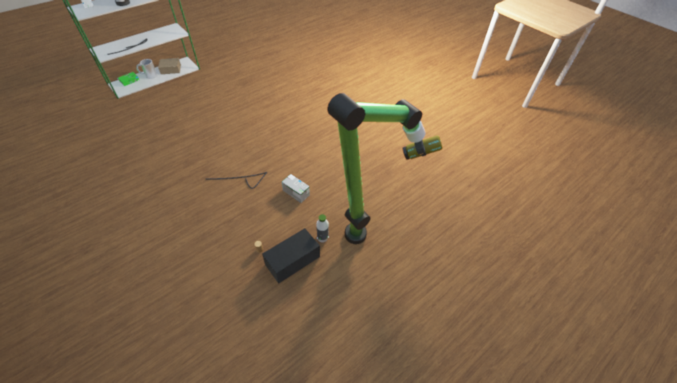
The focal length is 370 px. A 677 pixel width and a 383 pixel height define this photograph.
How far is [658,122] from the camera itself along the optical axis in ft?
7.079

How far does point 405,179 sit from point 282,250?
730 mm

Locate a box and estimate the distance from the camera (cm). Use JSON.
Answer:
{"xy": [295, 188], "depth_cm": 167.4}

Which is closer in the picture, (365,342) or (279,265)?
(365,342)

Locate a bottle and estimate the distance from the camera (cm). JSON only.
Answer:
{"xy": [322, 228], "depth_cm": 149.3}

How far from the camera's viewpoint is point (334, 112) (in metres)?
0.996

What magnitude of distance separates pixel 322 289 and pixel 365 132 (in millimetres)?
958

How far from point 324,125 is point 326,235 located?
759 mm

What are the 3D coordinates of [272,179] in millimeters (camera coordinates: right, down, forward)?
(-323, -57, 1792)

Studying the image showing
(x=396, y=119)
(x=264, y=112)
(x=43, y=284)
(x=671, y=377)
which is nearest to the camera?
(x=396, y=119)

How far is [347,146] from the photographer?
3.584 feet

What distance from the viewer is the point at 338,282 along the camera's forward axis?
4.771 ft

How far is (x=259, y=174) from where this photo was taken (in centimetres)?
180.7

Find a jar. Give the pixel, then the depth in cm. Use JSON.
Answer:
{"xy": [429, 147], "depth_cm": 142.6}

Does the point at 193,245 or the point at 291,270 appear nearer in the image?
the point at 291,270

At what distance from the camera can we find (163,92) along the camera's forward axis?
222.1 centimetres

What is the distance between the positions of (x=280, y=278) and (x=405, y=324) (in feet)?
1.648

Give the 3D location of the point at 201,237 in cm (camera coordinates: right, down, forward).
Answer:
(-58.9, 19.8, 157.2)

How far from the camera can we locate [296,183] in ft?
5.552

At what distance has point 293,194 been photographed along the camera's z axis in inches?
66.98
